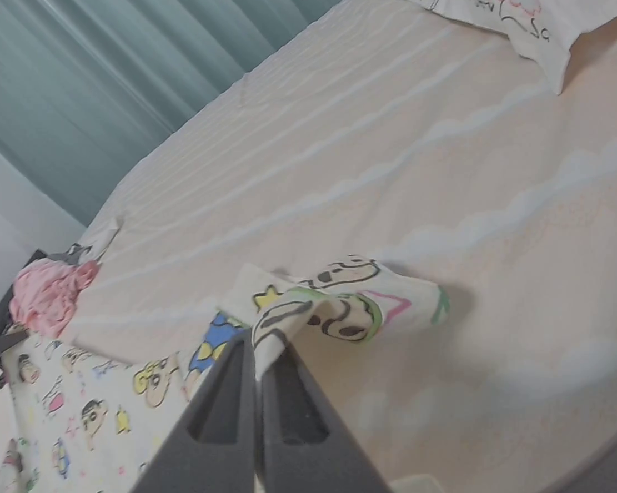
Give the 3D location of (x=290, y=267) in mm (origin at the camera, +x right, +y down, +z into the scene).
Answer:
(-12, 15, 202)

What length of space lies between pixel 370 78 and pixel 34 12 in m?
1.908

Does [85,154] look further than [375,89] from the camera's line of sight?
Yes

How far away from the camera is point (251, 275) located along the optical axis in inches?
7.91

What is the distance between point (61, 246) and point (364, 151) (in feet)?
9.237

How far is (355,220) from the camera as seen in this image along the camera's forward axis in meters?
0.189

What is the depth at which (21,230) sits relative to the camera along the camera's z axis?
168.2 cm

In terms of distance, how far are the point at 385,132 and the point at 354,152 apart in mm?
30

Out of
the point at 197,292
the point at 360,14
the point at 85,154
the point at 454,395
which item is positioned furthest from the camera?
the point at 85,154

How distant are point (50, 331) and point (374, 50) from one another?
766 millimetres

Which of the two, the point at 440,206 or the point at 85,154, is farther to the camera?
the point at 85,154

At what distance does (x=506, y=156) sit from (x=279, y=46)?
1.295 metres

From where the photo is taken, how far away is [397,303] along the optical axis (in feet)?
0.370

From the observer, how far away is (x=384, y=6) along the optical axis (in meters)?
0.397

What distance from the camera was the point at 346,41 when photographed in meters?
0.416

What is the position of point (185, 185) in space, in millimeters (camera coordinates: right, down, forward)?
(-225, -108, 486)

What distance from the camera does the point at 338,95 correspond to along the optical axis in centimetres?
31.3

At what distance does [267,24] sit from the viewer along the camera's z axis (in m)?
1.015

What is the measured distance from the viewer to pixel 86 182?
172.0 centimetres

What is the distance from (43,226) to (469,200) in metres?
2.915

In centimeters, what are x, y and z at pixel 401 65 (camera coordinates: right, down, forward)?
(10.6, -18.2, 26.2)

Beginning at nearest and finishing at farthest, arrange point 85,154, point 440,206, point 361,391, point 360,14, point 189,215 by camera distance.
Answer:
point 361,391 < point 440,206 < point 189,215 < point 360,14 < point 85,154

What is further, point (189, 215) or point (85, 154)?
point (85, 154)
